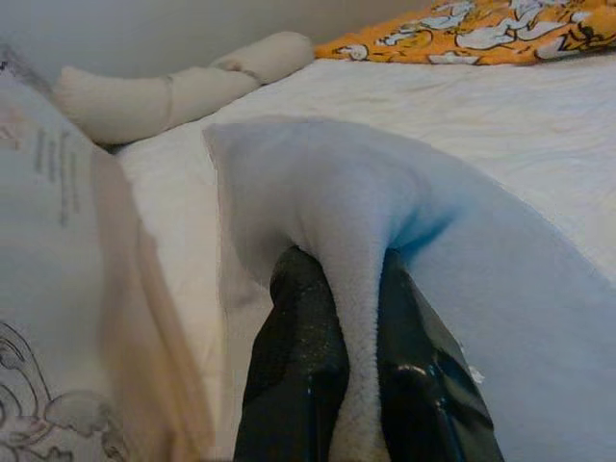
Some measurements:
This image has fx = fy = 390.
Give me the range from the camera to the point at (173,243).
Somewhere near 55.8 cm.
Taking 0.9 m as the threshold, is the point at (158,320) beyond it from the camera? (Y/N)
N.
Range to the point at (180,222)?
Around 60.1 cm.
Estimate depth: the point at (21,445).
Looks like 18.7 cm.
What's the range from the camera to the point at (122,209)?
It's roughly 63.9 cm from the lens.
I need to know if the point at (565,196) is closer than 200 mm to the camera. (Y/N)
N.
